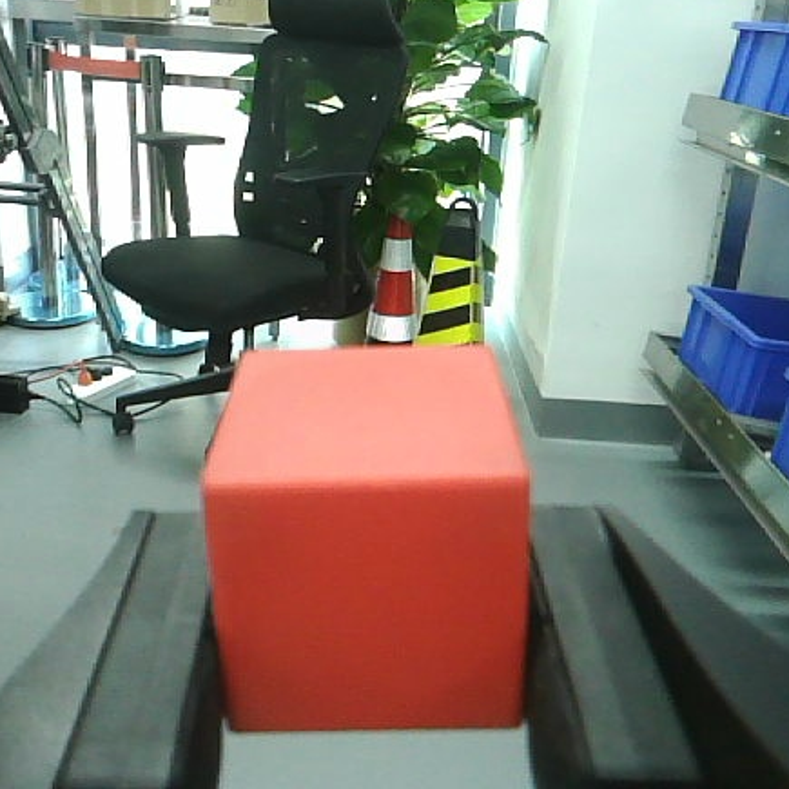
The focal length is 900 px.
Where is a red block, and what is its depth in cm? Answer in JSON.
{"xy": [365, 481], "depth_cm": 8.3}
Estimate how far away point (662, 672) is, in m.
0.083
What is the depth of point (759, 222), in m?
2.123
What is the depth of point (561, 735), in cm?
9.6
